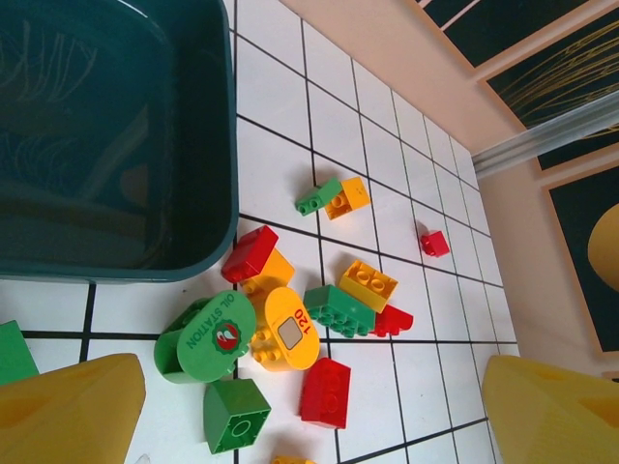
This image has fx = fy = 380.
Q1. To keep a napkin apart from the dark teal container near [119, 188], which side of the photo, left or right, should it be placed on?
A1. right

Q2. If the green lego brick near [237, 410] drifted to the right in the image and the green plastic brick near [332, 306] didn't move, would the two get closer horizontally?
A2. yes

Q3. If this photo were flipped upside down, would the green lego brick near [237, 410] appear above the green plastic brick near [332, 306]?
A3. yes

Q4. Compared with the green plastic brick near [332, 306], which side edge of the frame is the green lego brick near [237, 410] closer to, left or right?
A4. left

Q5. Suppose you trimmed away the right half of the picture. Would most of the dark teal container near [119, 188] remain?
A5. yes

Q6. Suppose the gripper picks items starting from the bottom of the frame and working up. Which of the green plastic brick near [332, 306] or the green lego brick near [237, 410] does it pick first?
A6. the green lego brick

